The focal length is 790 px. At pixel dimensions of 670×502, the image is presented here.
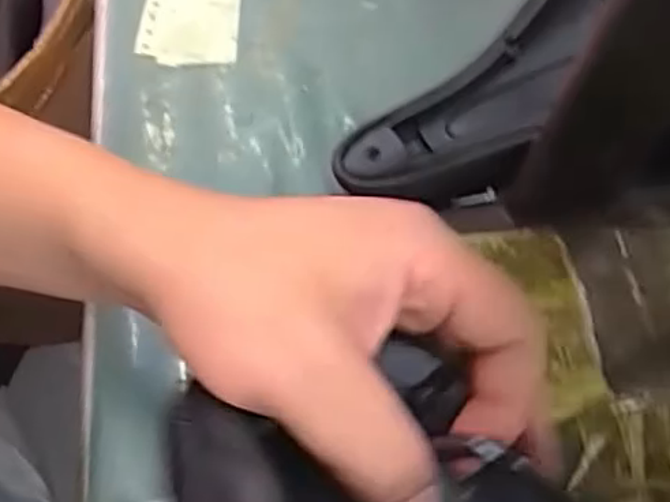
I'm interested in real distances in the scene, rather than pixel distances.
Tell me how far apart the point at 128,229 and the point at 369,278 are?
0.248 feet

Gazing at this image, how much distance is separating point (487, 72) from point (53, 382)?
1.207 feet

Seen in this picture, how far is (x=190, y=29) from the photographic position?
489 mm

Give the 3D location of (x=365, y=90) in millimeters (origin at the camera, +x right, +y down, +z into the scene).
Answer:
(18, -106, 515)

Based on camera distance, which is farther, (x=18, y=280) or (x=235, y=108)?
(x=235, y=108)

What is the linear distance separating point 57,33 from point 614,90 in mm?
371

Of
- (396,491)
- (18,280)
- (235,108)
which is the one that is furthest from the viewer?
(235,108)

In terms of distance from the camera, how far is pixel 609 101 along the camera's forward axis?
36.0cm

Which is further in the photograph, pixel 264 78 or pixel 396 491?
pixel 264 78

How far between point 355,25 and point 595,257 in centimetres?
21.4

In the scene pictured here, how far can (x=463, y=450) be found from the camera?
9.24 inches

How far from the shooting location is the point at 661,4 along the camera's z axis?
0.304 m

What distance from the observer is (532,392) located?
0.827 feet

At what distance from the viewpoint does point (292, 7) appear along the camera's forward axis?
0.508 m

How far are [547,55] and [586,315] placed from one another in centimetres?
15.4

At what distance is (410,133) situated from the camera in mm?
424

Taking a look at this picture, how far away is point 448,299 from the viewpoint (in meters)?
0.244

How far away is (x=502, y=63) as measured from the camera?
443mm

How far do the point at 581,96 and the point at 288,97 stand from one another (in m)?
0.185

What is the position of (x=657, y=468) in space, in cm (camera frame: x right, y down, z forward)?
(12.7, 8.5, 35.5)

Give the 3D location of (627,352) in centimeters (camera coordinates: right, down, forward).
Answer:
(12.7, 4.3, 38.2)

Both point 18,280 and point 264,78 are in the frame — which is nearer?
point 18,280

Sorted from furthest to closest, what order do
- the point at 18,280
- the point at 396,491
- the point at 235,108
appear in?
the point at 235,108
the point at 18,280
the point at 396,491
